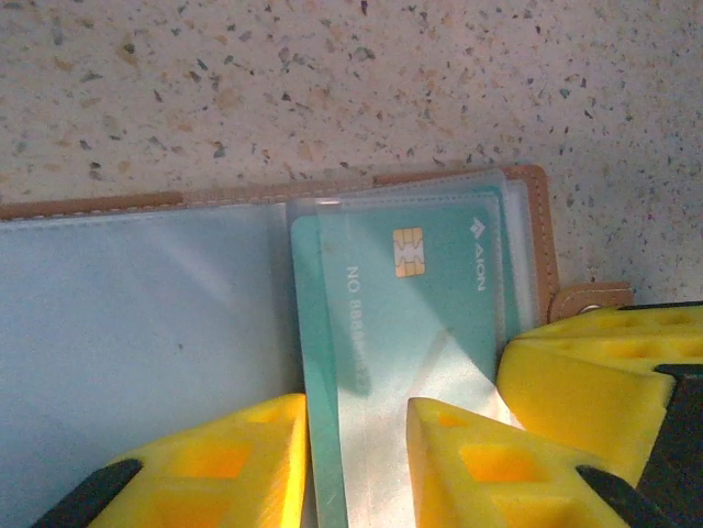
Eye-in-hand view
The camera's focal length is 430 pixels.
Prompt: Estimate the distance from the camera to the point at <490, 198>. In metres, please.
Response: 0.112 m

Prompt: Which of the point at <131, 227> and the point at <693, 196> is the camera farther from?
Response: the point at <693, 196>

Prompt: Which is farther out, the point at <476, 402> or the point at <110, 232>?
Response: the point at <476, 402>

Prompt: From where this photo was taken, how far away is the point at <8, 245> in metres?
Response: 0.075 m

Prompt: What's the z-distance of the point at <580, 409> from the camera in metres?
Response: 0.092 m

Prompt: Estimate how far the point at <110, 232> lies from the point at <490, 198> in the physical scene. In metres, please.
Response: 0.089 m

